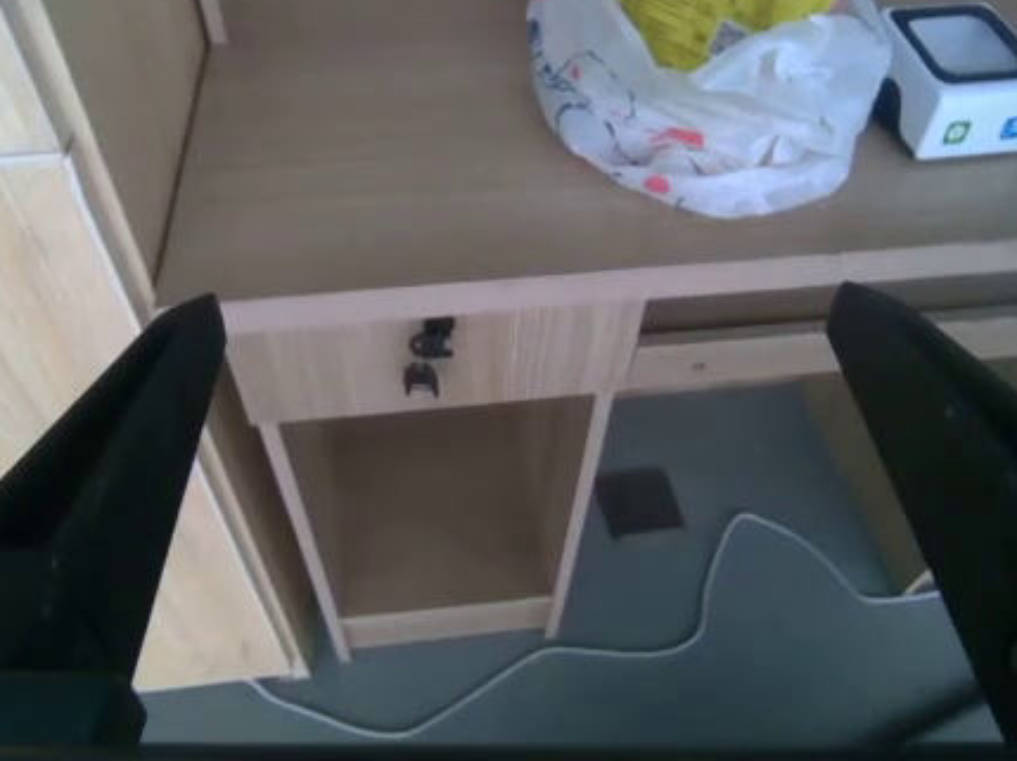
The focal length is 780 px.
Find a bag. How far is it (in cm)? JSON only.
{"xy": [712, 122], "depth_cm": 48.3}
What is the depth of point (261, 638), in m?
0.838
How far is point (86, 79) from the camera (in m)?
0.401
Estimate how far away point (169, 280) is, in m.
0.487
